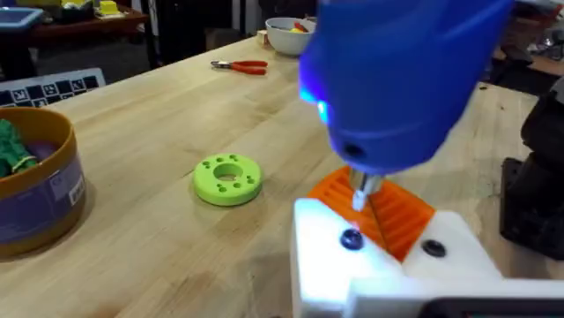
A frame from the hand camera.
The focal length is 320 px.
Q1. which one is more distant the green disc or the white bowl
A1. The white bowl

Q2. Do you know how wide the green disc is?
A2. 0.085 m

